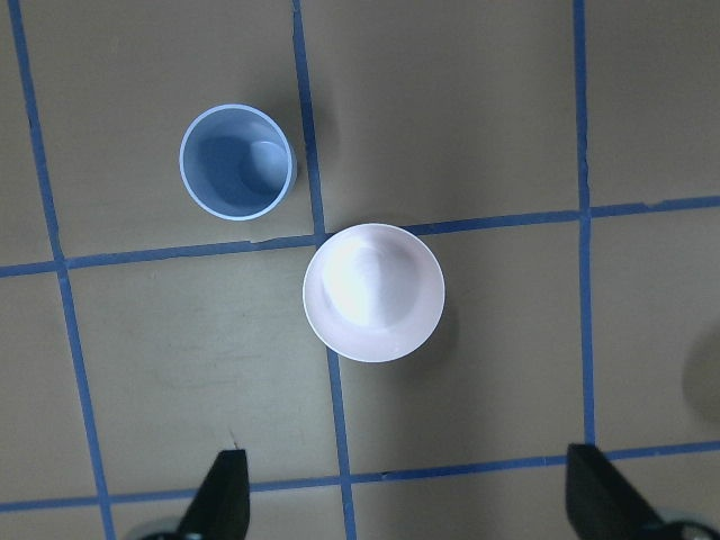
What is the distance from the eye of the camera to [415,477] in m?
0.524

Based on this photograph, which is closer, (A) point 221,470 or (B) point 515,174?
(A) point 221,470

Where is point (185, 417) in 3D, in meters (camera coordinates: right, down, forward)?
(-0.179, 0.146, 0.513)

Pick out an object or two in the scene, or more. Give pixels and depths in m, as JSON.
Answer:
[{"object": "pink bowl", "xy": [374, 291], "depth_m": 0.486}]

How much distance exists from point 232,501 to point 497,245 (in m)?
0.399

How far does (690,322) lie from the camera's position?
1.634ft

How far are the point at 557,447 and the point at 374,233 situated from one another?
281 mm

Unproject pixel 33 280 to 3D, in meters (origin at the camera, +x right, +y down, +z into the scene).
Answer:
(-0.313, 0.011, 0.488)

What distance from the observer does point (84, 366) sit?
1.652 ft

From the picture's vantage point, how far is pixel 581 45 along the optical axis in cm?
45.3

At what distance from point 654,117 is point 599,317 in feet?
0.612

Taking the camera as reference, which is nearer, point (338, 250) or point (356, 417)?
point (338, 250)

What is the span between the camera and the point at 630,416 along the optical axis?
0.514 metres

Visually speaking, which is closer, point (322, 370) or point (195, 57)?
point (195, 57)

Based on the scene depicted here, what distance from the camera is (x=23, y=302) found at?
49.2 cm

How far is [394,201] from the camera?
0.477 metres

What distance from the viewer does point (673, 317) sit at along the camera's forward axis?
1.633 feet

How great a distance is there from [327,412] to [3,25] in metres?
0.446
